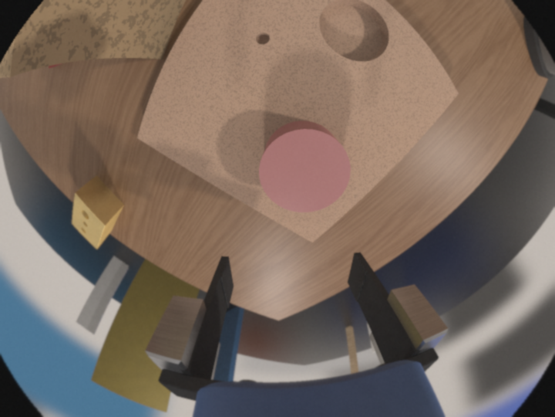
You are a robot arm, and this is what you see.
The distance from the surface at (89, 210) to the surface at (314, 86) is 23.8 centimeters.
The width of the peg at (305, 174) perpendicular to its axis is 5.3 centimeters.
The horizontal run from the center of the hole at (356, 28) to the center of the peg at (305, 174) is 9.7 centimeters.
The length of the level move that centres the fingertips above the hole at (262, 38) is 12.9 centimeters.
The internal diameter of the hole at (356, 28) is 4.6 centimeters.
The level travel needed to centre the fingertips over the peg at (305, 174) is 4.7 centimeters.
